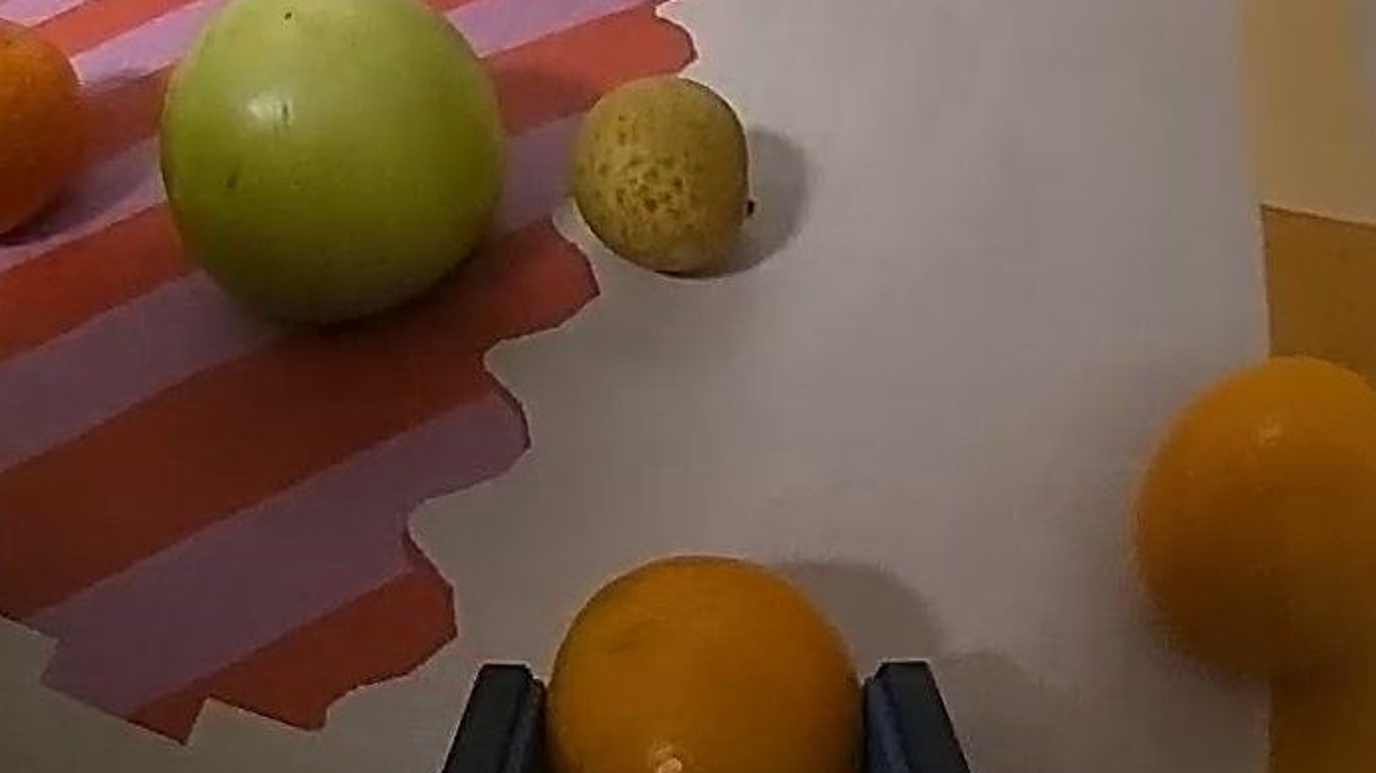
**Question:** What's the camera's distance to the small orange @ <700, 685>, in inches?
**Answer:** 4.2 inches.

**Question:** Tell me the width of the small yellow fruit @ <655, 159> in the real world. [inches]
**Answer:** 1.0 inches.

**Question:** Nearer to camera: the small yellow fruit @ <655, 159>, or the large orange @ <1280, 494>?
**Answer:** The large orange.

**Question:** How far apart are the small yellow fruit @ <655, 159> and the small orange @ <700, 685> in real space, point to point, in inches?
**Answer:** 3.2 inches.

